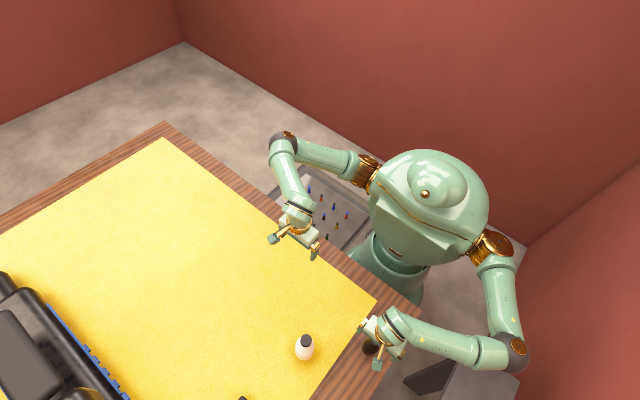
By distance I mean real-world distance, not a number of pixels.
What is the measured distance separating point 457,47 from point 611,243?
114.1 cm

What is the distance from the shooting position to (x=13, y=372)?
0.817 m

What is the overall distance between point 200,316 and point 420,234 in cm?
79.6

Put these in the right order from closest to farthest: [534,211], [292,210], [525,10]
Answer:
1. [292,210]
2. [525,10]
3. [534,211]

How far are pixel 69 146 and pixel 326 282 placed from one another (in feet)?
7.753

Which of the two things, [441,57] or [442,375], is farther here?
[441,57]

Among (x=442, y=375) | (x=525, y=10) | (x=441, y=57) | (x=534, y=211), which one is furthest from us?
(x=534, y=211)

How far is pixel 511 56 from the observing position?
1.577m

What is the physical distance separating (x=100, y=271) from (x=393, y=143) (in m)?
1.938

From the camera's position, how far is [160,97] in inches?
111.41

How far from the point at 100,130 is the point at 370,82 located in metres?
2.105

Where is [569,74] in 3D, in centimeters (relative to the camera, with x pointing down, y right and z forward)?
(-56.8, 112.9, 147.7)

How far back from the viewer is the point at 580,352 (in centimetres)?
104.9

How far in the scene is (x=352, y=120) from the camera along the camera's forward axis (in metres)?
2.530

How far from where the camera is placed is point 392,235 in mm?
1239

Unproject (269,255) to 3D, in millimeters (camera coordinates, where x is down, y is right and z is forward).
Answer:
(216, -197, 1272)

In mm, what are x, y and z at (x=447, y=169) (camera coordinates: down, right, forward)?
(-80, 335, 857)

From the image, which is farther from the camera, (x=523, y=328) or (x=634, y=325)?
(x=523, y=328)

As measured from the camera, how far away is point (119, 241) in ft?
4.127

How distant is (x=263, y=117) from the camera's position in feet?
9.130

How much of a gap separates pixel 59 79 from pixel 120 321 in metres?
2.539

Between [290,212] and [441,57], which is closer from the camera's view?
[290,212]

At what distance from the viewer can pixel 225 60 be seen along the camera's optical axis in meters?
3.099
